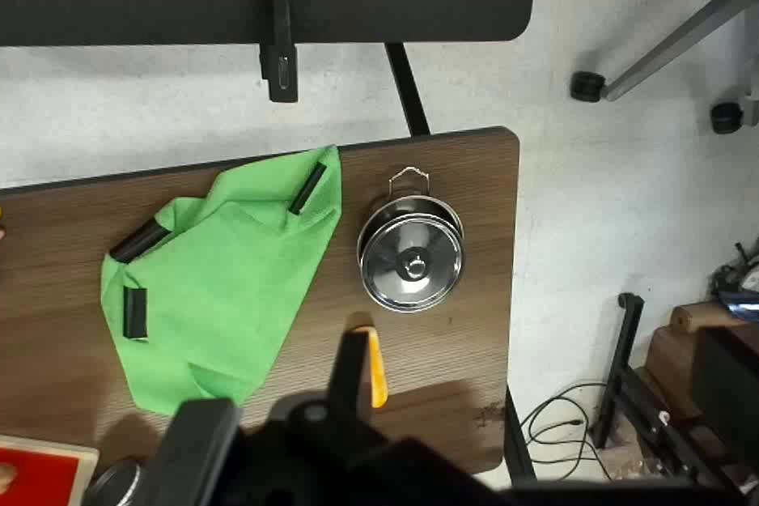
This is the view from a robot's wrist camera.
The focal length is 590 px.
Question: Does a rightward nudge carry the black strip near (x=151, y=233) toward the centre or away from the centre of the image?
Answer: toward the centre

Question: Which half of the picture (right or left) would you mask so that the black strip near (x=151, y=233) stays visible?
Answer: right

